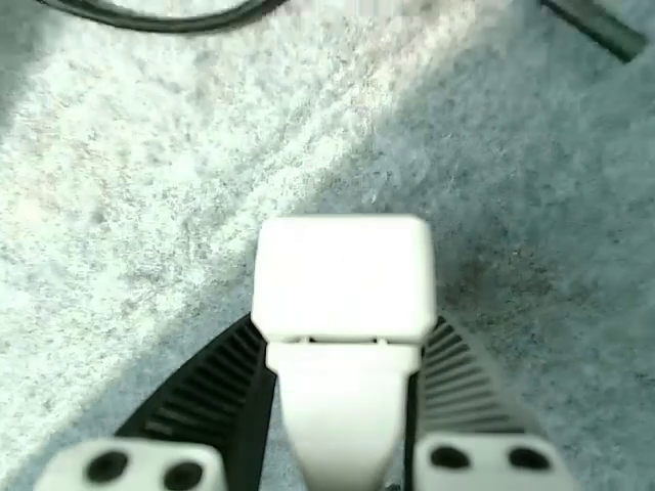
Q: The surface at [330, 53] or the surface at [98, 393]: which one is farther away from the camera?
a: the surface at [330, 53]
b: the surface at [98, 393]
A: b
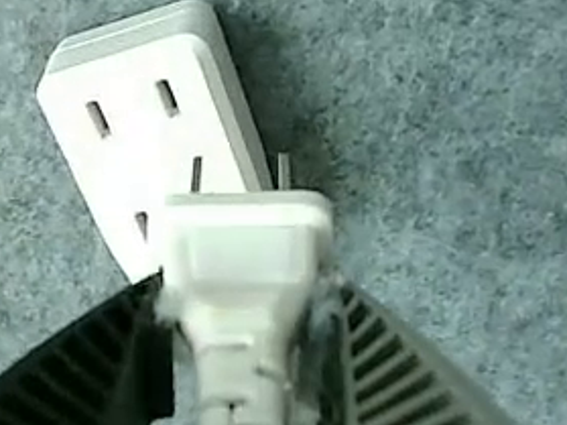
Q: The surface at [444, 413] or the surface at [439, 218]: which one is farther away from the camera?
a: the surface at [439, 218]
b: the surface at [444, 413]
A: a
